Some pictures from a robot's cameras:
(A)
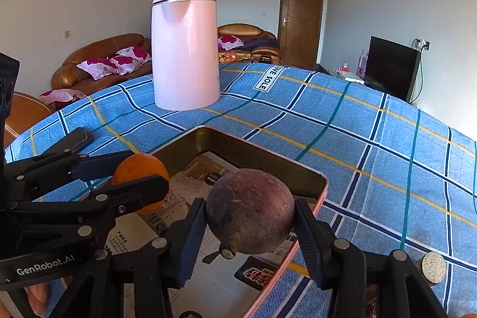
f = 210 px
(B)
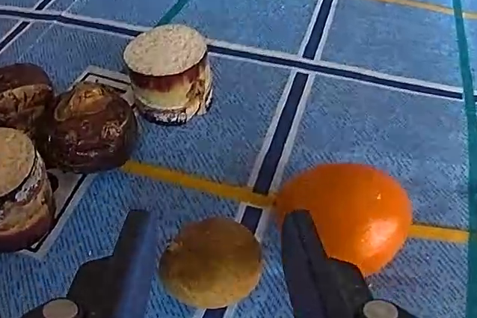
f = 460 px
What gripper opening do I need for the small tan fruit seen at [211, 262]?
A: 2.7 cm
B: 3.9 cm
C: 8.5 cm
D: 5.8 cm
A
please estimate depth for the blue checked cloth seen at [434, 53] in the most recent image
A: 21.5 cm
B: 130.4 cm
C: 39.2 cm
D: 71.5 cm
A
